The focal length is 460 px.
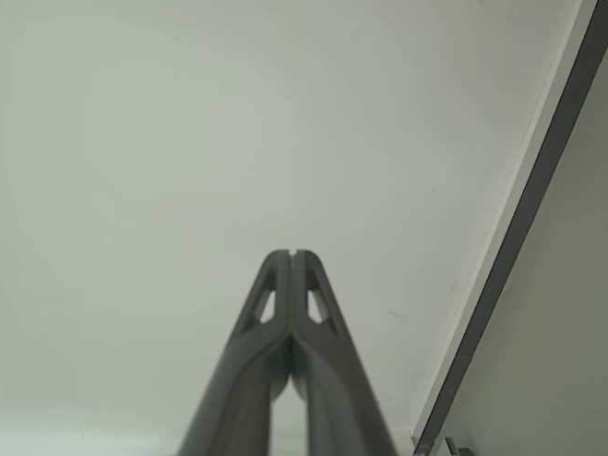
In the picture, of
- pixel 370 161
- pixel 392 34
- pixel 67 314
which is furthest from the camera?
pixel 67 314

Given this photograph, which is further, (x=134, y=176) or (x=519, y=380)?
(x=519, y=380)

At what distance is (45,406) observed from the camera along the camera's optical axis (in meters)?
0.944

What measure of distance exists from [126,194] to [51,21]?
0.257 meters

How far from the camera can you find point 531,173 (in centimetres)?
74.1

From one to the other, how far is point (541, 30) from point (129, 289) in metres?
0.772

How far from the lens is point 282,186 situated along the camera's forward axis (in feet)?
2.393

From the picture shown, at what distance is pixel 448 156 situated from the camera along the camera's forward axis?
0.726 meters

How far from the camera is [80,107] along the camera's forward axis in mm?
636

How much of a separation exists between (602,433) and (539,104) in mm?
481

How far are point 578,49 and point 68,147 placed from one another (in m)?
0.748

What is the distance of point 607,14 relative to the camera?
0.622 m

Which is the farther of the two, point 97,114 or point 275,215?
point 275,215

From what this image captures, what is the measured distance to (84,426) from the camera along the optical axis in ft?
3.246

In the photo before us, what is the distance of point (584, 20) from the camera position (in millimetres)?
622

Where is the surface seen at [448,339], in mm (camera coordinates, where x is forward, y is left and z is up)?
(945, -300, -232)

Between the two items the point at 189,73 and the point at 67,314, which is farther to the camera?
the point at 67,314

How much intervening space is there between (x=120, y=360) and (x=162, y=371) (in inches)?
3.44

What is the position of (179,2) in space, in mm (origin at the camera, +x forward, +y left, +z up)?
(579, 160, 289)

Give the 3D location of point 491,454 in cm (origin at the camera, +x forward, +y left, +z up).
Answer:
(87.9, -36.6, -44.5)

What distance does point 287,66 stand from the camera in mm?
633

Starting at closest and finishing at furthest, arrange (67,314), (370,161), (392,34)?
(392,34)
(370,161)
(67,314)

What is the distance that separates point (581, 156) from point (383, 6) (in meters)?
0.378
